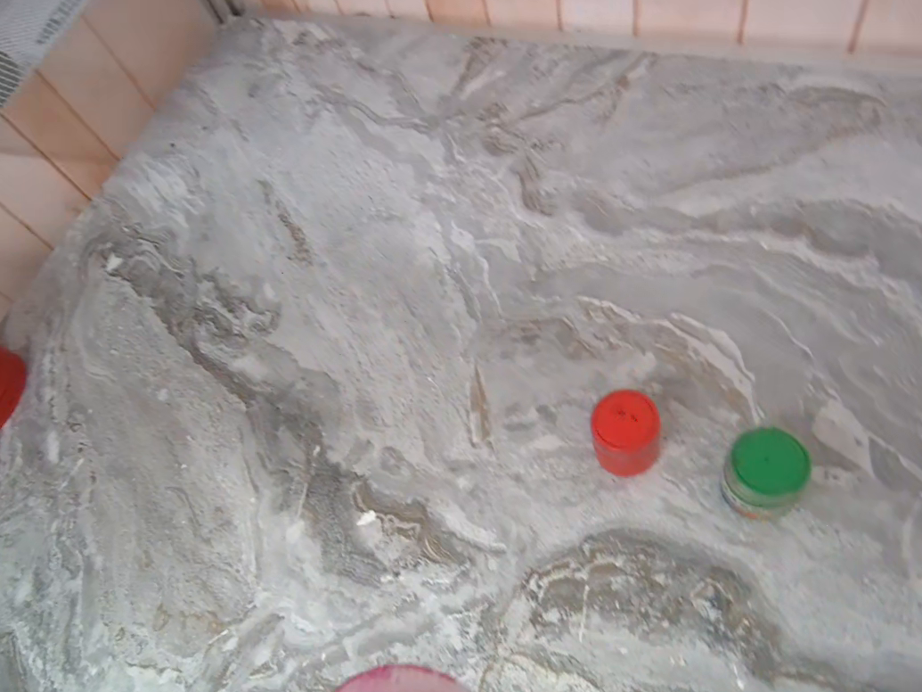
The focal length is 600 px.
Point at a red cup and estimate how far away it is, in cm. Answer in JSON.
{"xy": [623, 418], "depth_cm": 30.0}
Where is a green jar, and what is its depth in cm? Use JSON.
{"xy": [765, 474], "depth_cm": 26.7}
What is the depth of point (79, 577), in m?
0.441
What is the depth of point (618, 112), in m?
0.421
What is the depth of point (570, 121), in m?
0.435
